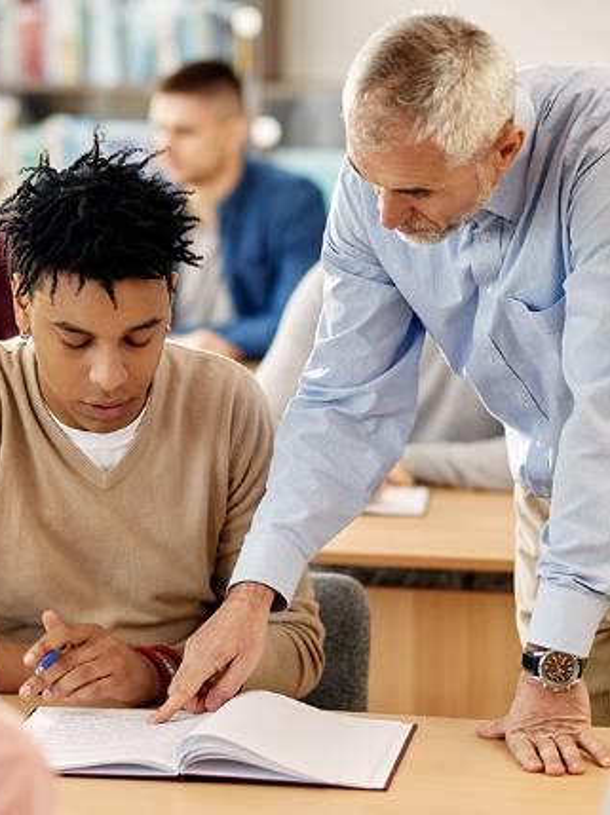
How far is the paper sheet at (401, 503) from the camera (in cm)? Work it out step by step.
Edge pixels: (365, 507), (428, 508)
Real size: about 11.2 cm
Size in the image = sqrt((428 - 365)^2 + (508 - 507)^2) = 63 px
Focal length: about 1980 px
Depth = focal length * real size / size in the image = 1980 * 11.2 / 63 = 352.0 cm
